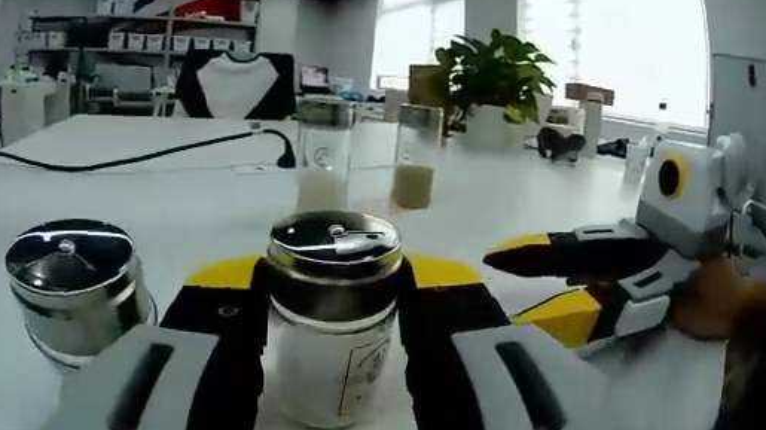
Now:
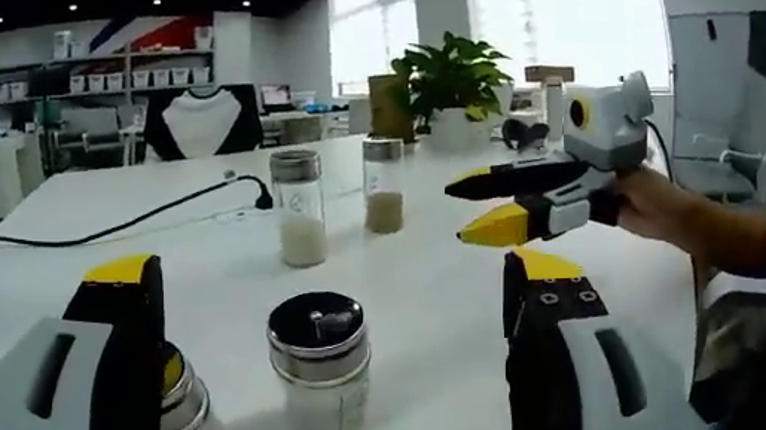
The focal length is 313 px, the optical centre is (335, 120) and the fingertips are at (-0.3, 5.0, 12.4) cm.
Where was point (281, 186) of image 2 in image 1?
[308, 133]
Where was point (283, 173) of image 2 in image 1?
[312, 114]
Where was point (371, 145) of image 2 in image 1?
[409, 109]
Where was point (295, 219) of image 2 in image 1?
[317, 176]
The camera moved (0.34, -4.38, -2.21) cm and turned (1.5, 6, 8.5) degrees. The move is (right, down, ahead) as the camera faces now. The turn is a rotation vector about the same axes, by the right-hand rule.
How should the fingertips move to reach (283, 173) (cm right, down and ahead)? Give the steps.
Match in image 1: (312, 114)
Lens distortion: small
Without the rotation = (312, 114) rotated by (-1.5, -6, -8.5) degrees = (279, 128)
Shift in y = 128 - 173 = -45 px
Pixels from centre = 128 - 120 = 8 px
Depth = (focal length * move down - pixels from centre * move ahead) / shift = (313 * (-4.38) - 8 * (-2.21)) / (-45) = (-1370.94 - (-17.68)) / (-45) = -1353.26 / (-45) = 30.1 cm
Right of the camera: about -5.1 cm
Down from the camera: about 5.2 cm
From the fingertips = (right, down, depth) - fingertips = (-5.1, 5.2, 30.1) - (-0.3, 5.0, 12.4) = (-4.8, 0.2, 17.7) cm
Between the fingers? no
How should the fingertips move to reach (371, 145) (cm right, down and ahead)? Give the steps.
Match in image 1: (409, 109)
Lens distortion: small
Without the rotation = (409, 109) rotated by (-1.5, -6, -8.5) degrees = (373, 109)
Shift in y = 109 - 145 = -36 px
Pixels from centre = 109 - 120 = -11 px
Depth = (focal length * move down - pixels from centre * move ahead) / shift = (313 * (-4.38) - (-11) * (-2.21)) / (-36) = (-1370.94 - 24.31) / (-36) = -1395.25 / (-36) = 38.8 cm
Right of the camera = (x - centre x) * depth / focal length = (371 - 335) * 38.8 / 313 = 4.5 cm
Down from the camera = (y - centre y) * depth / focal length = (145 - 120) * 38.8 / 313 = 3.1 cm
From the fingertips = (right, down, depth) - fingertips = (4.5, 3.1, 38.8) - (-0.3, 5.0, 12.4) = (4.8, -1.9, 26.4) cm
Between the fingers? no
